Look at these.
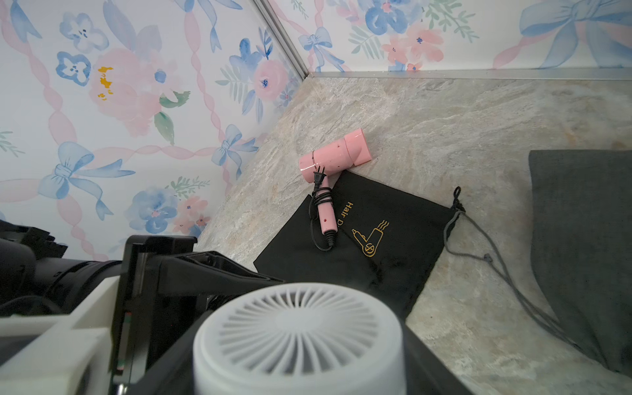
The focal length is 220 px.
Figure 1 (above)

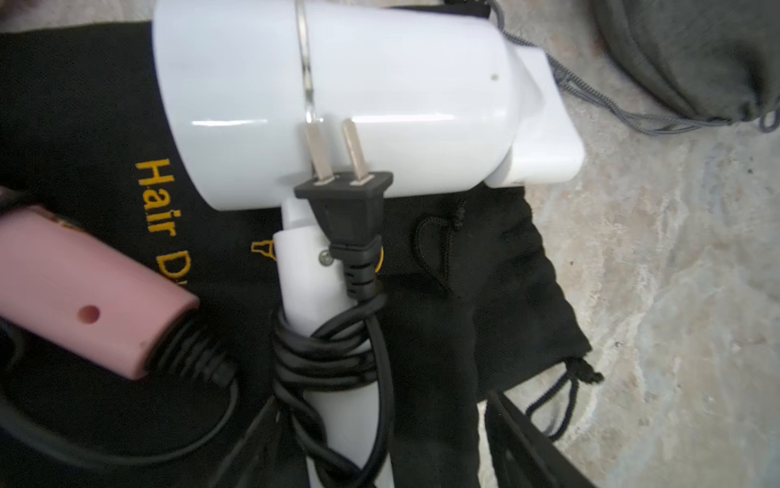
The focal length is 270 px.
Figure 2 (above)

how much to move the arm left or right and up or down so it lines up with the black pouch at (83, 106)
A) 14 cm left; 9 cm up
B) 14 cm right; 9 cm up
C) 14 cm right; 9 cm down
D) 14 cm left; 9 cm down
A
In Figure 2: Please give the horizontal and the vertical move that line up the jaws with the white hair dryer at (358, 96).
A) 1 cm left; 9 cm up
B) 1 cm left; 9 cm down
A
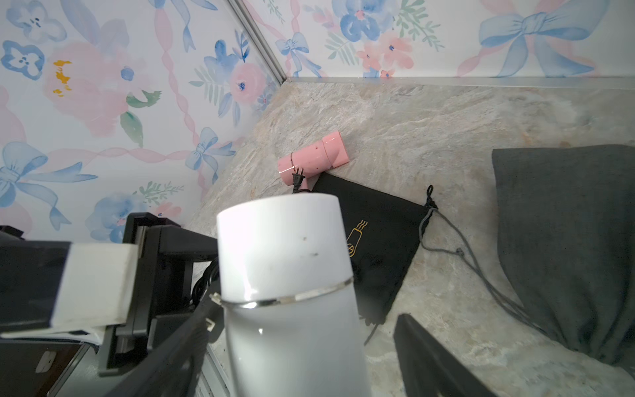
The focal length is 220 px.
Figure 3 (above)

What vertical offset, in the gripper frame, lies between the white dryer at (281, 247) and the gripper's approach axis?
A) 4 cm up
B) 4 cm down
A
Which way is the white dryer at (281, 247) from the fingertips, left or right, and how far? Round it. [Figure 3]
1 cm left.
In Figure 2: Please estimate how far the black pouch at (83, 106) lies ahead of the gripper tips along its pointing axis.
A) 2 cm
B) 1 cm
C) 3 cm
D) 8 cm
D
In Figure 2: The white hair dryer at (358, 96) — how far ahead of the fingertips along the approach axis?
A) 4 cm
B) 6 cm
A
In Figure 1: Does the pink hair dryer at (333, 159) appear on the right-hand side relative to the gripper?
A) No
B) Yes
B
